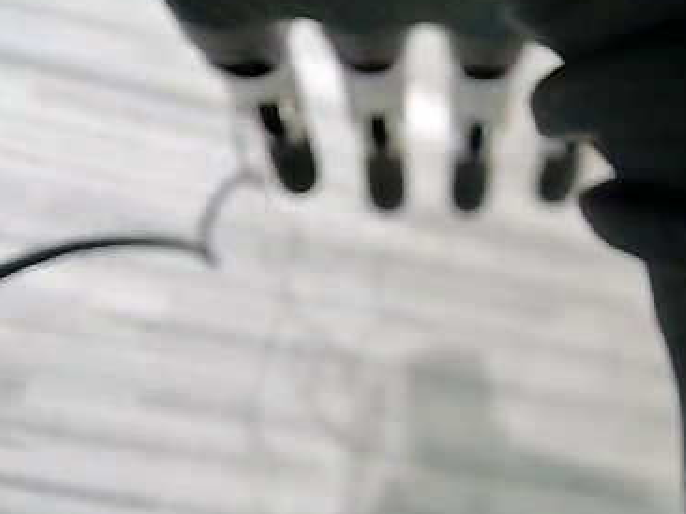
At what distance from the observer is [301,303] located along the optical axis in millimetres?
621

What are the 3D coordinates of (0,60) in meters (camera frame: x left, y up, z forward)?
(0.359, 0.204, 0.672)

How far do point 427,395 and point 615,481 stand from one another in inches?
8.63

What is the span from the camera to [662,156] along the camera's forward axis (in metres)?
0.06

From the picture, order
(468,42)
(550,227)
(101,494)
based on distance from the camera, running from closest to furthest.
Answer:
(468,42), (101,494), (550,227)

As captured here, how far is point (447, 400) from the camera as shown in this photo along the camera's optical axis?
583mm

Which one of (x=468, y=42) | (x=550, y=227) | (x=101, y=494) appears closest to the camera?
(x=468, y=42)

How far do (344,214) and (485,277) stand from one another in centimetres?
17.8

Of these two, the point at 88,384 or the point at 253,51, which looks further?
the point at 88,384

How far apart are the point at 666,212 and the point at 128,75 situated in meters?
0.70

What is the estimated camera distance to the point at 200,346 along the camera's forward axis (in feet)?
1.96

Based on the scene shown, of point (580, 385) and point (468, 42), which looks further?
point (580, 385)

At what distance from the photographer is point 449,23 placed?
9.0 centimetres

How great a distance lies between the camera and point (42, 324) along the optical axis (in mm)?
590

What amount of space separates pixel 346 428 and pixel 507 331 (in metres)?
0.21

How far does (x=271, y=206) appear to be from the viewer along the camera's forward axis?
0.66m

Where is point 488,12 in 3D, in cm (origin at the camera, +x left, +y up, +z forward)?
(-2.2, 3.6, 8.8)

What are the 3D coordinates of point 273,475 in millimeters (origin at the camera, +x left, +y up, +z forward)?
(68, -217, 550)

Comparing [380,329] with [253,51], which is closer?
[253,51]

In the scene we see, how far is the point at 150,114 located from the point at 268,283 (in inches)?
8.73

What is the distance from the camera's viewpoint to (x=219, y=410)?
1.880 ft

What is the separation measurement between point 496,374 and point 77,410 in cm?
42.4

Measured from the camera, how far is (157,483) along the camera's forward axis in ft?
1.78
